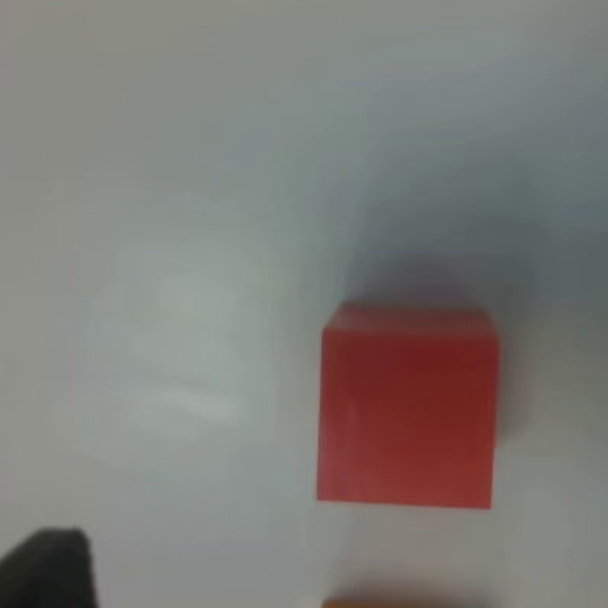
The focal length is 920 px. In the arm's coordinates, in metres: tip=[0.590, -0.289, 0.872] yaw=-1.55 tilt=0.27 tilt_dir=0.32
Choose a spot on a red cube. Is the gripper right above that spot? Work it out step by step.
Red cube: at (408, 374)
Spot straight below the gripper: (414, 417)
Gap right in the picture: about -0.002 m
Gap up in the picture: about 0.009 m
Picture right, in the arm's axes = (cos(yaw), sin(yaw)) = (cos(-1.55), sin(-1.55)) = (0.021, -1.000)
Picture up, in the arm's axes = (-sin(yaw), cos(yaw)) = (1.000, 0.021)
Move = gap right * picture right + gap up * picture up = -0.002 * (0.021, -1.000) + 0.009 * (1.000, 0.021) = (0.009, 0.002) m
New position = tip + move = (0.590, -0.289) + (0.009, 0.002) = (0.599, -0.287) m
Distance to move = sqrt(0.009^2 + 0.002^2) = 0.009 m
Lined up (within 0.02 m)? 0.009 < 0.02, so yes
